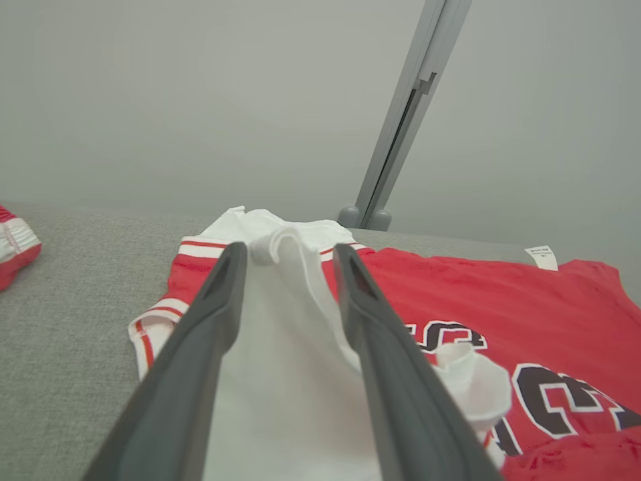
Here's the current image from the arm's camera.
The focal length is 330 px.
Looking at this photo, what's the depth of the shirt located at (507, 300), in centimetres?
Approx. 28.7 centimetres.
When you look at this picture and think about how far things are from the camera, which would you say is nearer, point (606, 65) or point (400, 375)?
Point (400, 375).
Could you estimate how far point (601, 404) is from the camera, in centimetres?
Approx. 20.3 centimetres.
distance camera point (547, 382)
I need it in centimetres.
Approx. 20.8 centimetres.
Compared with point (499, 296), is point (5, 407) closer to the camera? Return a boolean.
True
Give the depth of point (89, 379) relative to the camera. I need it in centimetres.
Approx. 15.5 centimetres.
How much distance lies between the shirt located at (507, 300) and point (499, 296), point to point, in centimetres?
Approx. 0.7 centimetres.
